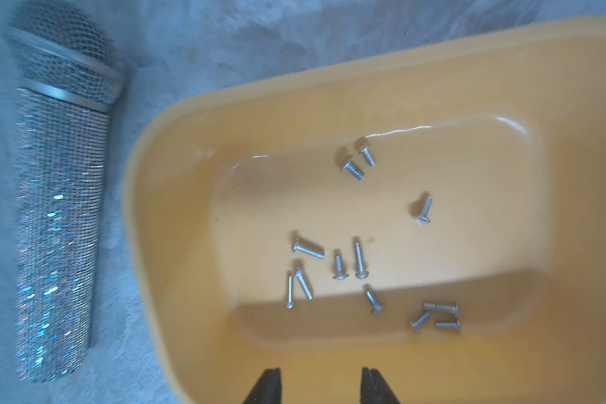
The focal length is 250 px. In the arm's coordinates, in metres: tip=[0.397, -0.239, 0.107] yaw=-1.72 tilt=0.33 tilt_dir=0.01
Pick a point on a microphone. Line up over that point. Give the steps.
Microphone: at (57, 232)
Spot straight below the gripper: (331, 289)
Offset right in the image: about -0.171 m
Offset up in the image: about 0.042 m
Image right, in the arm's axes = (cos(yaw), sin(yaw)) = (cos(-1.72), sin(-1.72)) = (-0.149, -0.989)
Image up, in the arm's axes = (-sin(yaw), cos(yaw)) = (0.989, -0.149)
Move = offset right * image right + offset up * image up = -0.171 * (-0.149, -0.989) + 0.042 * (0.989, -0.149) = (0.067, 0.163) m
Target = tip + move = (0.397, -0.239) + (0.067, 0.163) = (0.464, -0.076) m
Length of the move = sqrt(0.067^2 + 0.163^2) = 0.176 m
Already lined up (within 0.02 m)? 0.176 >= 0.02, so no
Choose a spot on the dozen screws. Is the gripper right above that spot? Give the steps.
Dozen screws: at (339, 267)
Spot straight below the gripper: (331, 289)
Offset right in the image: about 0.005 m
Offset up in the image: about 0.016 m
Image right, in the arm's axes = (cos(yaw), sin(yaw)) = (cos(-1.72), sin(-1.72)) = (-0.149, -0.989)
Image up, in the arm's axes = (-sin(yaw), cos(yaw)) = (0.989, -0.149)
Move = offset right * image right + offset up * image up = 0.005 * (-0.149, -0.989) + 0.016 * (0.989, -0.149) = (0.015, -0.007) m
Target = tip + move = (0.397, -0.239) + (0.015, -0.007) = (0.412, -0.246) m
Length of the move = sqrt(0.015^2 + (-0.007)^2) = 0.017 m
Lined up (within 0.02 m)? 0.017 < 0.02, so yes
